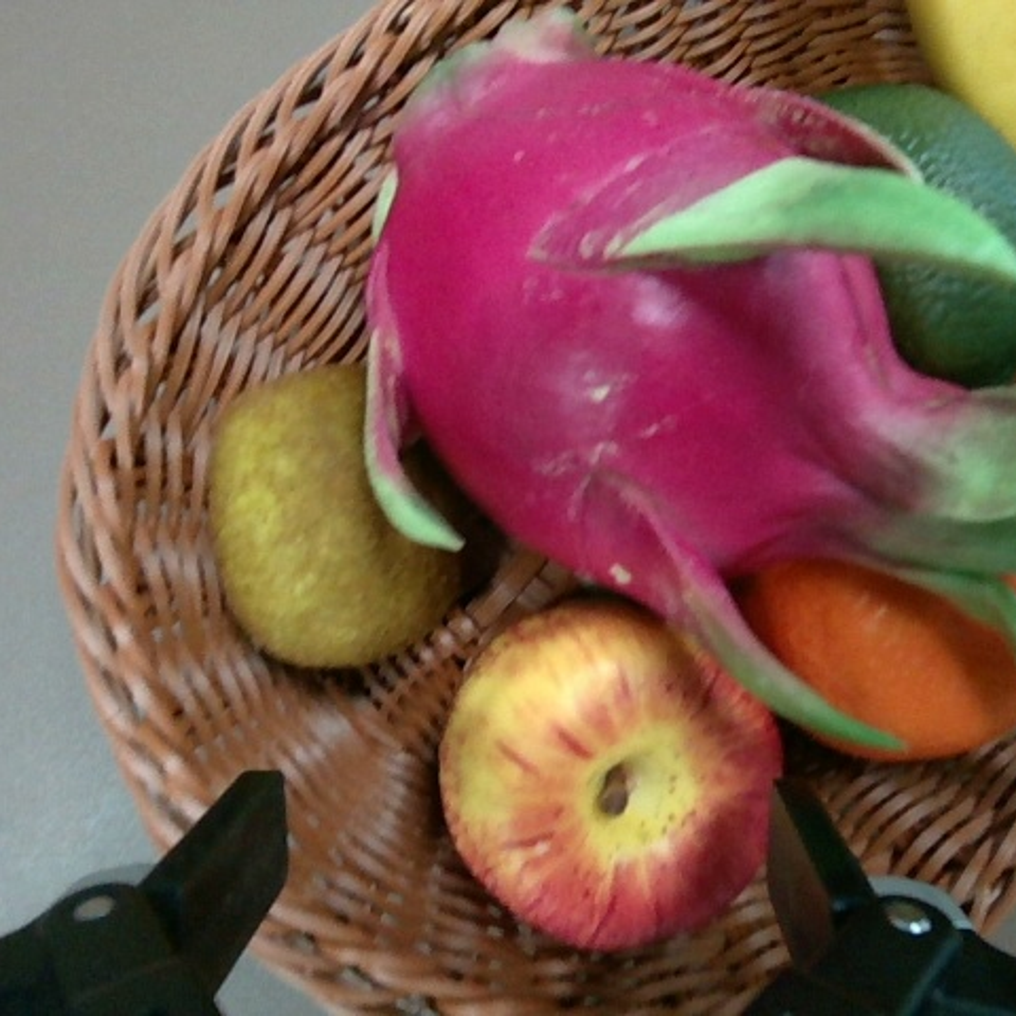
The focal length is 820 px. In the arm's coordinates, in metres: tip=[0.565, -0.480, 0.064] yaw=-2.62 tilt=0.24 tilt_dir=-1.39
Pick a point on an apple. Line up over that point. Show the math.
Apple: at (608, 767)
Going straight down, the gripper lands at: (528, 827)
Error right in the image ≈ 0.016 m
Error up in the image ≈ 0.012 m
Image right, in the arm's axes = (cos(yaw), sin(yaw)) = (cos(-2.62), sin(-2.62)) = (-0.867, -0.498)
Image up, in the arm's axes = (-sin(yaw), cos(yaw)) = (0.498, -0.867)
Move = error right × image right + error up × image up = 0.016 × (-0.867, -0.498) + 0.012 × (0.498, -0.867) = (-0.008, -0.018) m
Goal = tip + move = (0.565, -0.480) + (-0.008, -0.018) = (0.557, -0.498) m
Length of the move = √((-0.008)² + (-0.018)²) = 0.01970 m
Already lined up (within 0.02 m)? 0.01970 < 0.02, so yes
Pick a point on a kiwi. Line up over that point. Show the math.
Kiwi: at (327, 583)
Going straight down, the gripper lands at: (528, 827)
Error right in the image ≈ -0.041 m
Error up in the image ≈ 0.050 m
Image right, in the arm's axes = (cos(yaw), sin(yaw)) = (cos(-2.62), sin(-2.62)) = (-0.867, -0.498)
Image up, in the arm's axes = (-sin(yaw), cos(yaw)) = (0.498, -0.867)
Move = error right × image right + error up × image up = -0.041 × (-0.867, -0.498) + 0.050 × (0.498, -0.867) = (0.060, -0.023) m
Goal = tip + move = (0.565, -0.480) + (0.060, -0.023) = (0.625, -0.503) m
Length of the move = √(0.060² + (-0.023)²) = 0.064 m
Already lined up (within 0.02 m)? 0.064 ≥ 0.02, so no
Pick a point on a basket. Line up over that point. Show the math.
Basket: at (238, 286)
Going straight down, the gripper lands at: (528, 827)
Error right in the image ≈ -0.065 m
Error up in the image ≈ 0.119 m
Image right, in the arm's axes = (cos(yaw), sin(yaw)) = (cos(-2.62), sin(-2.62)) = (-0.867, -0.498)
Image up, in the arm's axes = (-sin(yaw), cos(yaw)) = (0.498, -0.867)
Move = error right × image right + error up × image up = -0.065 × (-0.867, -0.498) + 0.119 × (0.498, -0.867) = (0.116, -0.071) m
Goal = tip + move = (0.565, -0.480) + (0.116, -0.071) = (0.681, -0.551) m
Length of the move = √(0.116² + (-0.071)²) = 0.136 m
Already lined up (within 0.02 m)? 0.136 ≥ 0.02, so no
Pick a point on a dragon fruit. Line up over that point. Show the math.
Dragon fruit: at (631, 339)
Going straight down, the gripper lands at: (528, 827)
Error right in the image ≈ 0.017 m
Error up in the image ≈ 0.086 m
Image right, in the arm's axes = (cos(yaw), sin(yaw)) = (cos(-2.62), sin(-2.62)) = (-0.867, -0.498)
Image up, in the arm's axes = (-sin(yaw), cos(yaw)) = (0.498, -0.867)
Move = error right × image right + error up × image up = 0.017 × (-0.867, -0.498) + 0.086 × (0.498, -0.867) = (0.028, -0.083) m
Goal = tip + move = (0.565, -0.480) + (0.028, -0.083) = (0.593, -0.563) m
Length of the move = √(0.028² + (-0.083)²) = 0.088 m
Already lined up (within 0.02 m)? 0.088 ≥ 0.02, so no
